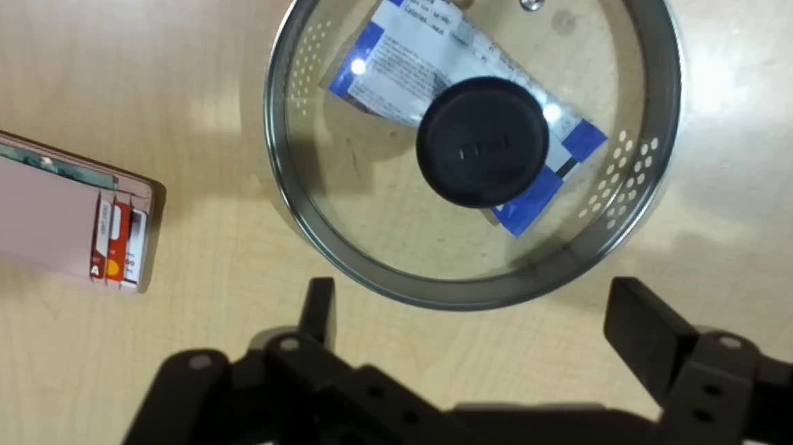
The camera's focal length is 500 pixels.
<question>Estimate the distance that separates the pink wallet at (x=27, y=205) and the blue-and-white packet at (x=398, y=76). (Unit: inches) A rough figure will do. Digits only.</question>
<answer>9</answer>
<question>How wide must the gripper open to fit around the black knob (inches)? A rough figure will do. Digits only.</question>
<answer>2</answer>
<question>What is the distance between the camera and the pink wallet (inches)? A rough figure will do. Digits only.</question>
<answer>12</answer>
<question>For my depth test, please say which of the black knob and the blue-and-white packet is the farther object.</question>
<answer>blue-and-white packet</answer>
